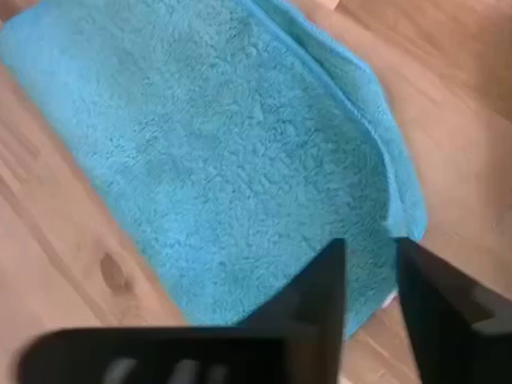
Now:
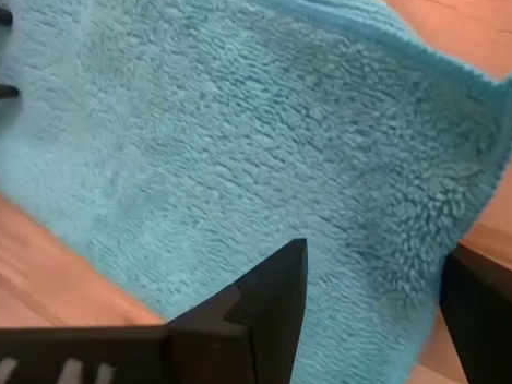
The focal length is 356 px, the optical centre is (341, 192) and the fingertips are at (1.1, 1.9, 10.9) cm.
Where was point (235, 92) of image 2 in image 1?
[275, 125]
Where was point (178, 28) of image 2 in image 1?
[251, 63]
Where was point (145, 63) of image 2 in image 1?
[215, 73]
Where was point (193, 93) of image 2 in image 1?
[244, 111]
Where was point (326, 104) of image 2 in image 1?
[336, 166]
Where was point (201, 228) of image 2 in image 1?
[208, 207]
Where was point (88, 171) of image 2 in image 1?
[130, 126]
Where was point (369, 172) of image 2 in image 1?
[346, 222]
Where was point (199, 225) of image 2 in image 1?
[207, 204]
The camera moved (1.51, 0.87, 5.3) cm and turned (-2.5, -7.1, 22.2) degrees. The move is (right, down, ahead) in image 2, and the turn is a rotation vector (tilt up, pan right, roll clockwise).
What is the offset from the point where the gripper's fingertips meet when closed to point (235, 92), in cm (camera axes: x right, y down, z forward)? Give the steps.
Same point in image 1: (275, 125)
Lens distortion: small
With the camera's turn undone = (275, 125) rotated by (2.5, 7.1, -22.2) degrees = (295, 132)
Parallax in x = 295 - 235 = 60 px
Pixels from centre = 295 - 341 = -46 px
Depth = (focal length * move right - pixels from centre * move ahead) / parallax = (356 * 1.51 - (-46) * 5.3) / 60 = (537.56 - (-243.8)) / 60 = 781.36 / 60 = 13.0 cm
Right of the camera = (x - centre x) * depth / focal length = (235 - 341) * 13.0 / 356 = -3.9 cm
Down from the camera = (y - centre y) * depth / focal length = (92 - 192) * 13.0 / 356 = -3.7 cm
Offset = (right, down, depth) - fingertips = (-3.9, -3.7, 13.0) - (1.1, 1.9, 10.9) = (-5.0, -5.6, 2.1) cm
Is that point where the fingertips would close? no
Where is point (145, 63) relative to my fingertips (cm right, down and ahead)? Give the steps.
Same point in image 1: (215, 73)
Lens distortion: small
With the camera's turn undone = (215, 73) rotated by (2.5, 7.1, -22.2) degrees = (224, 108)
Parallax in x = 224 - 145 = 79 px
Pixels from centre = 224 - 341 = -117 px
Depth = (focal length * move right - pixels from centre * move ahead) / parallax = (356 * 1.51 - (-117) * 5.3) / 79 = (537.56 - (-620.1)) / 79 = 1157.66 / 79 = 14.7 cm
Right of the camera = (x - centre x) * depth / focal length = (145 - 341) * 14.7 / 356 = -8.1 cm
Down from the camera = (y - centre y) * depth / focal length = (63 - 192) * 14.7 / 356 = -5.3 cm
Offset = (right, down, depth) - fingertips = (-8.1, -5.3, 14.7) - (1.1, 1.9, 10.9) = (-9.2, -7.2, 3.8) cm
Is that point where the fingertips would close? no
